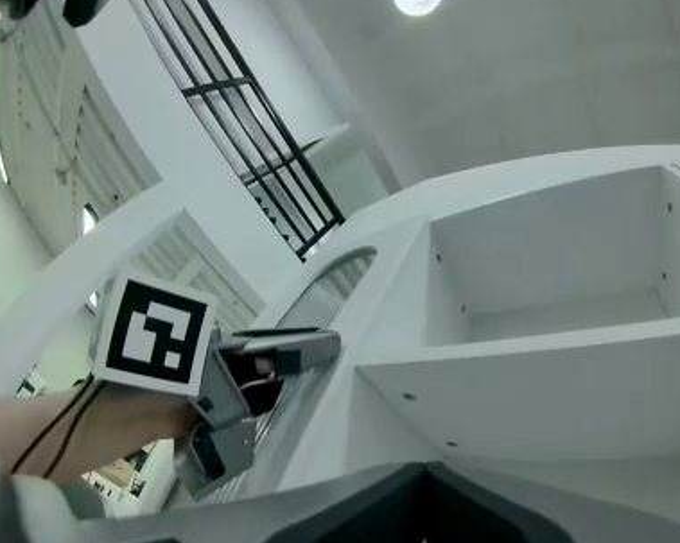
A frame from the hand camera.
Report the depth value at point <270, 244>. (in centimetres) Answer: 193.6 cm
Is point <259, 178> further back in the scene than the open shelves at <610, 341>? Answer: yes
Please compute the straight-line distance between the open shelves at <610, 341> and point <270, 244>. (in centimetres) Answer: 194.8 cm
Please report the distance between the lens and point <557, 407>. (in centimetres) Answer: 16.2 cm
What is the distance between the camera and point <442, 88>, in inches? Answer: 136.5 in
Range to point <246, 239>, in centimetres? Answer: 182.7 cm
